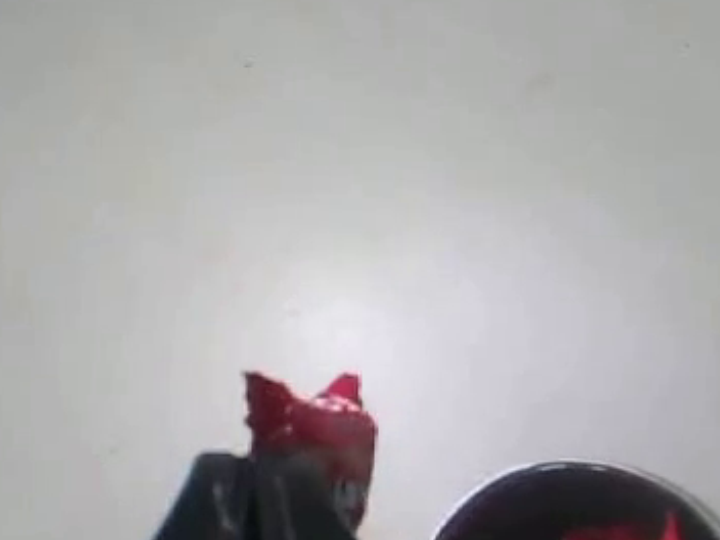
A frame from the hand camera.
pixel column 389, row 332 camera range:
332 millimetres
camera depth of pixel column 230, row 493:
102 millimetres
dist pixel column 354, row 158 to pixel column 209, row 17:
142 millimetres
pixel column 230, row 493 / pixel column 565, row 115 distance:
262 millimetres
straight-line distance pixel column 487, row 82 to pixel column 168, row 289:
145 millimetres
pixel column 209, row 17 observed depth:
475 millimetres
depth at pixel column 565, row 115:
339 millimetres
